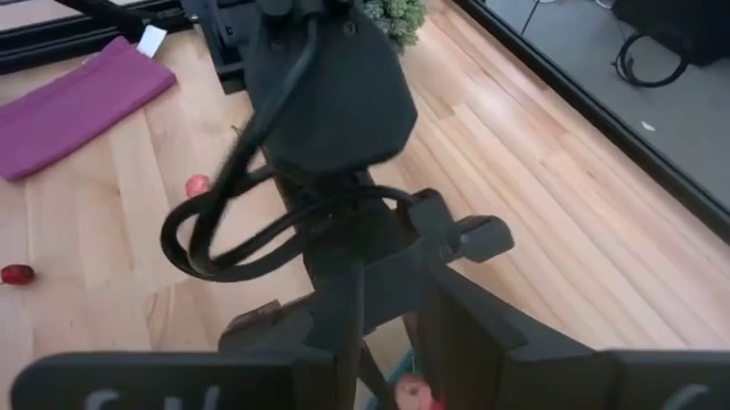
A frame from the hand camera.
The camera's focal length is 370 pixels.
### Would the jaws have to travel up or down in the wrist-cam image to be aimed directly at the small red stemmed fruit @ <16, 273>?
down

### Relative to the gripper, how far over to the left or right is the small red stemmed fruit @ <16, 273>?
left: 336 millimeters

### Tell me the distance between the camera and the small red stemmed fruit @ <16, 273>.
345 millimeters

